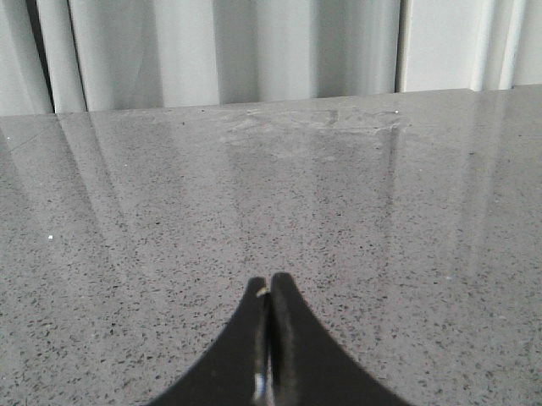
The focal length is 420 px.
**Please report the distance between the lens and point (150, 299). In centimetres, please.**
26 cm

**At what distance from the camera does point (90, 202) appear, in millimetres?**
389 mm

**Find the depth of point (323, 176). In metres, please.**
0.41 m

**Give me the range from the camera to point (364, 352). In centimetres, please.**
21 cm

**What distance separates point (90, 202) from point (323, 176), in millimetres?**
222 mm

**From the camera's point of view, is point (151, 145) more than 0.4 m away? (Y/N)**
Y

